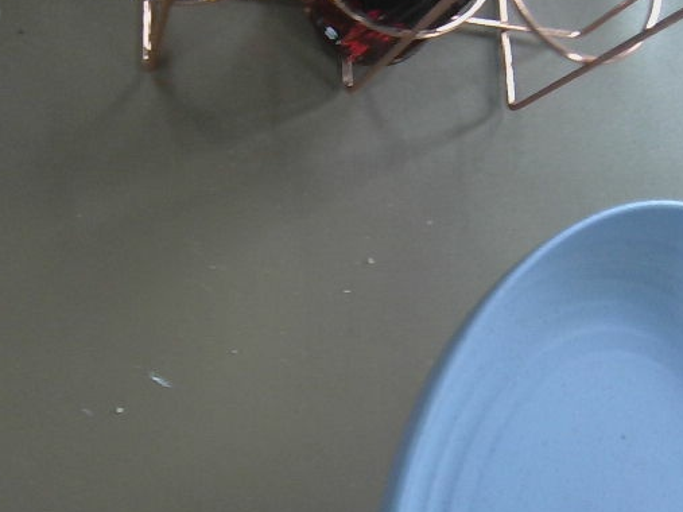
Input: depth of the blue-grey plate @ [592, 456]
Output: 21.0 cm.
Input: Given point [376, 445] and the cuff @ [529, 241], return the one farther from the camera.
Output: Can't see any cuff.
Input: i need the depth for point [538, 112]
Output: 33.6 cm.
